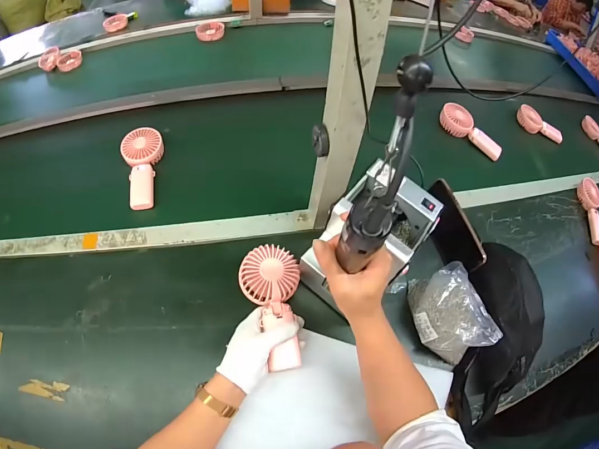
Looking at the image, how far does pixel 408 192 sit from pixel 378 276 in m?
0.169

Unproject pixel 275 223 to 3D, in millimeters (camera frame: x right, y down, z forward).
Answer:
(-42, -2, 589)

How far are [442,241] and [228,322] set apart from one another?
0.398 meters

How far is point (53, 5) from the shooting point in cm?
206.2

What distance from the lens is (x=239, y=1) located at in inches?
37.28

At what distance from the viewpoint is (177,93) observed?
29.22 inches

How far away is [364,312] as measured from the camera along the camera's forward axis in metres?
0.370

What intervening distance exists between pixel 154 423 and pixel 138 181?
43.4 cm

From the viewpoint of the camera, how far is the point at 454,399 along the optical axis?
46.2 cm

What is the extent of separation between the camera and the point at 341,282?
353 mm

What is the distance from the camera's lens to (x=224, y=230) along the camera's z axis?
1.862 ft

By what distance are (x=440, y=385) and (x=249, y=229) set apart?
41.4 cm

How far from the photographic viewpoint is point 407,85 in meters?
0.173

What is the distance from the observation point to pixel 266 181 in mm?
694

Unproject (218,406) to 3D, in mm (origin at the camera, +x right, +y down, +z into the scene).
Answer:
(-91, 232, 380)

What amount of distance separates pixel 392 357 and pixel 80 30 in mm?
1385

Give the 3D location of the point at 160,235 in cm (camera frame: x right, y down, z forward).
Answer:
(-23.6, 2.1, 55.3)
